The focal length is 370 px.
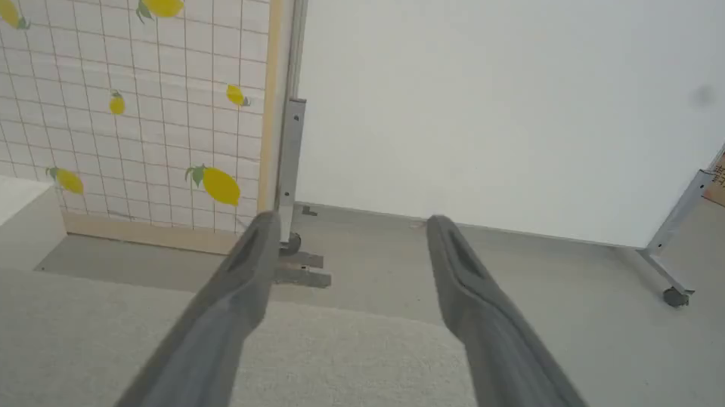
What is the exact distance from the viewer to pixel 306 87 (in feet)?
2.941

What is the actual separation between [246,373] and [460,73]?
81.0cm

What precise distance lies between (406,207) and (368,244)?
0.157 m

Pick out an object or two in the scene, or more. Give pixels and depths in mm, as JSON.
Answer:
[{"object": "lemon-patterned panel", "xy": [61, 72], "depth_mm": 663}]

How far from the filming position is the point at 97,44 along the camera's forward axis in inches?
25.28

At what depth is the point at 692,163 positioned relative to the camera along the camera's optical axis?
1034 millimetres

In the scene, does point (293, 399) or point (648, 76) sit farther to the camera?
point (648, 76)

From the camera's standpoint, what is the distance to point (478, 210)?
1.112 metres

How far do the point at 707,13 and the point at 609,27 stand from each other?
21.8 centimetres

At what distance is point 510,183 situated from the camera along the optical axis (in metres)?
1.064

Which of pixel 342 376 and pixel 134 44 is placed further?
pixel 134 44

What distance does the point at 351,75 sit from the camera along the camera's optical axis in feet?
2.904

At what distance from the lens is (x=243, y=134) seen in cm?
74.5

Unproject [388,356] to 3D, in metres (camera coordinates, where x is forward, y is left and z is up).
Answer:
(0.361, -0.025, -0.146)

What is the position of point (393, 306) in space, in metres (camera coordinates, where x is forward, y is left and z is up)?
(0.881, -0.072, -0.239)

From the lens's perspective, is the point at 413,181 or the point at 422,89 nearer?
the point at 422,89

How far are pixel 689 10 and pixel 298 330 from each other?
1070mm

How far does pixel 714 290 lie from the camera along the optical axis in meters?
1.173
